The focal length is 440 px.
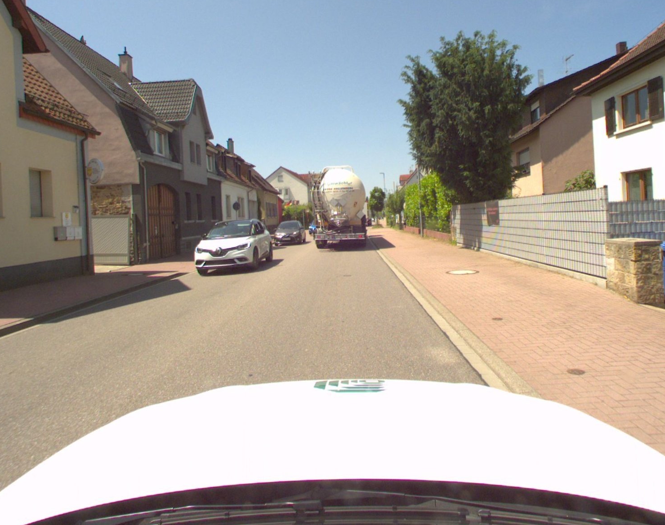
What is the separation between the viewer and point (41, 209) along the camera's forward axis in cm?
1261

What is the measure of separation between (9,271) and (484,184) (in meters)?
14.0

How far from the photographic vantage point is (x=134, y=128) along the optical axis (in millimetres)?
18343

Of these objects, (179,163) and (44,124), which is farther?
(179,163)

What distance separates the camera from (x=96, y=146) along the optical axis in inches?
706

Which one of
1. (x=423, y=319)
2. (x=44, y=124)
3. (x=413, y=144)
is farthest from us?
(x=413, y=144)

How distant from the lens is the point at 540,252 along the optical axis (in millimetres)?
10440

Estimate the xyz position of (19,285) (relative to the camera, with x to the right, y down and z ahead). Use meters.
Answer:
(-7.94, 0.54, 11.42)

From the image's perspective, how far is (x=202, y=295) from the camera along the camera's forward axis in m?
9.44

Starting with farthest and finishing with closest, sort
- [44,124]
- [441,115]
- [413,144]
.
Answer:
[413,144]
[441,115]
[44,124]

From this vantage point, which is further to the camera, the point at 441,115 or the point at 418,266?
the point at 441,115

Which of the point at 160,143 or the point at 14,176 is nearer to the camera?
the point at 14,176

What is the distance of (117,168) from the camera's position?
17963 millimetres

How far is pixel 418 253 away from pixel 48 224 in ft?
39.0

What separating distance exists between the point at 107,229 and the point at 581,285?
17.2 meters

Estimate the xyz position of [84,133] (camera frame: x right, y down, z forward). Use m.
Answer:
(-7.88, -4.08, 13.72)

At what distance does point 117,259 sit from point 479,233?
1428cm

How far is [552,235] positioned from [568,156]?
570 inches

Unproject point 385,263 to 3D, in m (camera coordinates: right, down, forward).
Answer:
(1.70, 0.01, 13.98)

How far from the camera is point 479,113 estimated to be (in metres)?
13.4

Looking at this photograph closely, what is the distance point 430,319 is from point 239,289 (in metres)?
5.00

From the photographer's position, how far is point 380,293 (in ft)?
28.9

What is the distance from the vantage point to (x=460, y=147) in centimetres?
1472
